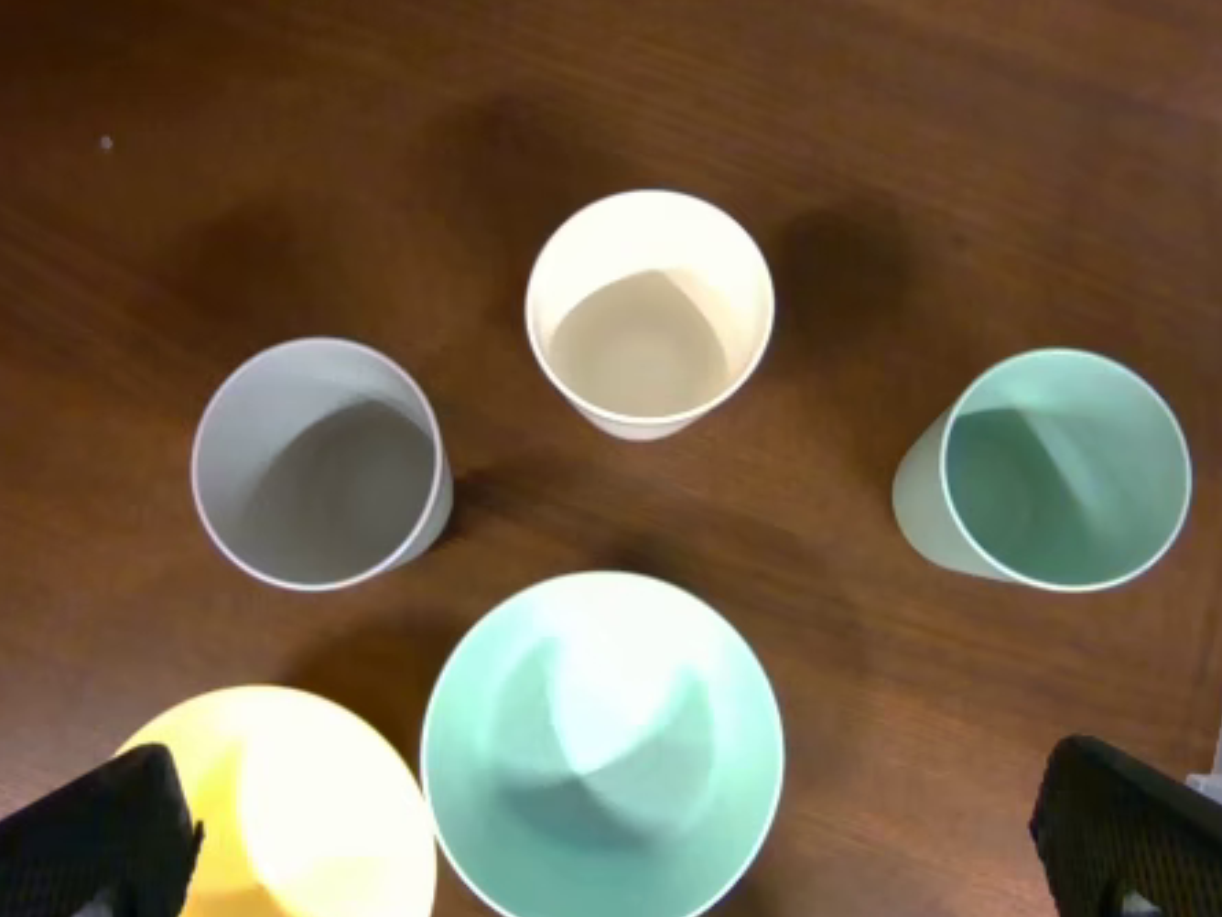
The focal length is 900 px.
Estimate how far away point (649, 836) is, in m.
0.332
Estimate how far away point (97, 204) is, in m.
0.376
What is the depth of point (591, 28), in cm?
38.9
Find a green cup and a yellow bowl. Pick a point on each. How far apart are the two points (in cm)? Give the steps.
Green cup: pixel (605, 742), depth ~ 33.9 cm
Yellow bowl: pixel (311, 885), depth ~ 33.1 cm
Offset across the image ~ 12.1 cm
Depth offset = 33.9 - 33.1 = 0.8 cm
Straight-line distance = sqrt(offset across the image**2 + depth offset**2) = sqrt(12.1**2 + 0.8**2) = 12.1 cm
